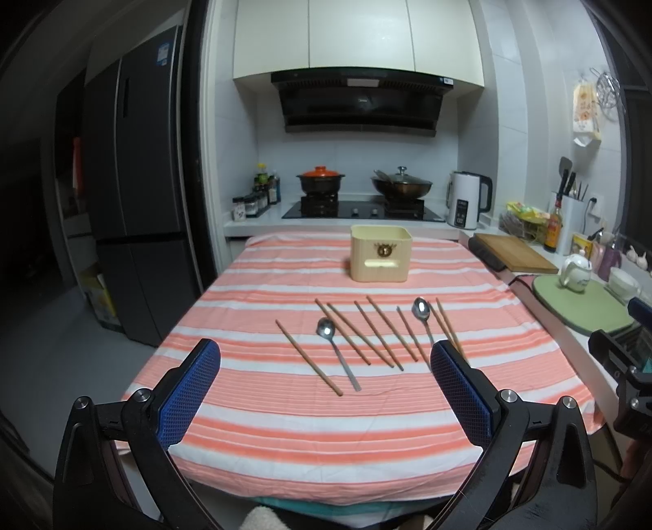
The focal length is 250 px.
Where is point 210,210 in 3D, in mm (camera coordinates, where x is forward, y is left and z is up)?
(952, 473, 245)

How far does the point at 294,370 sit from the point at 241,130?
122.3 cm

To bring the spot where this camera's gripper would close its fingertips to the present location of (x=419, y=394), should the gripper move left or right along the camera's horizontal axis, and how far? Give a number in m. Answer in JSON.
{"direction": "right", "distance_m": 0.148}

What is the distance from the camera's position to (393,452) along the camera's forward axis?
249 mm

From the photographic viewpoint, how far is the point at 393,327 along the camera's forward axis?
19.37 inches

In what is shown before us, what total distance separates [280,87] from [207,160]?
22.67 inches

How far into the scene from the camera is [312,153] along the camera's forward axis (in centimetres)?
142.0

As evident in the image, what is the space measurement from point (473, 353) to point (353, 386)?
0.804 feet

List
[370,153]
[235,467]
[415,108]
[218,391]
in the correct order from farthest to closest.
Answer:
[370,153]
[415,108]
[218,391]
[235,467]

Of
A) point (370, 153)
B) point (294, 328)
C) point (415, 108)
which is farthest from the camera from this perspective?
point (370, 153)

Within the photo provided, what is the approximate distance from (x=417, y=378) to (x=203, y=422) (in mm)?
343

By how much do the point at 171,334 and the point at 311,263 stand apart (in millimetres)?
463

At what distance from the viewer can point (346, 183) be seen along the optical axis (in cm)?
148.6

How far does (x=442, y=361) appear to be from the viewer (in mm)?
95

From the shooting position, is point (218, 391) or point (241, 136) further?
point (241, 136)

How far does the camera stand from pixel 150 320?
4.164 feet

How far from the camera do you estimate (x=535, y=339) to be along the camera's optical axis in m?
0.394

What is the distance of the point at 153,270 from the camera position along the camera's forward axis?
3.620ft

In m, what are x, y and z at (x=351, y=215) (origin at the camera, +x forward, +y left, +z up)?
(1.124, -0.127, 0.248)

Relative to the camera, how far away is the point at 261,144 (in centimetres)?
141.0

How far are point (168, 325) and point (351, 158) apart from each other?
4.840 feet

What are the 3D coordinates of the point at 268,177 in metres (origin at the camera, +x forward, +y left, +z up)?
(1.388, 0.327, 0.541)

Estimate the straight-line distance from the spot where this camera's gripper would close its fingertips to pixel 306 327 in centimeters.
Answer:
38.9

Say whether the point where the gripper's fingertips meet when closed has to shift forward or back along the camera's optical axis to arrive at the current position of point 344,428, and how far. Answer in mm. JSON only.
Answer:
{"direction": "forward", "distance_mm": 163}

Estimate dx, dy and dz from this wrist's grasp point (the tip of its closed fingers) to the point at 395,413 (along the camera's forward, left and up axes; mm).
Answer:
(181, -103, -172)

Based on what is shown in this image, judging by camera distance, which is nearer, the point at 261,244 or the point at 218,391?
the point at 218,391

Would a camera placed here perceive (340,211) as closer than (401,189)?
No
